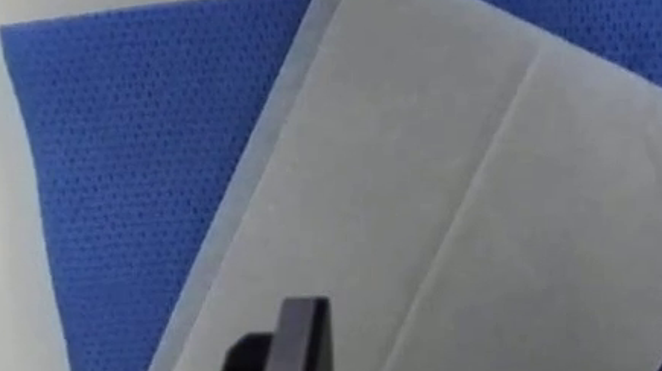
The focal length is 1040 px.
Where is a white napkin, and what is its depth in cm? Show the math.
Position in the image: (498, 195)
Opposite edges: (248, 205), (655, 367)
Size in pixels = sqrt((655 - 248)**2 + (367 - 205)**2) = 438 px
Physical size ~ 14.9 cm
Depth = focal length * physical size / size in pixels = 1040 * 14.9 / 438 = 35.4 cm
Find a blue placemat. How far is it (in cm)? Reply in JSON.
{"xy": [146, 78], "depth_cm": 34.7}
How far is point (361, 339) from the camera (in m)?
0.357
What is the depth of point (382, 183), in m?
0.347
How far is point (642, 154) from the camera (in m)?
0.340
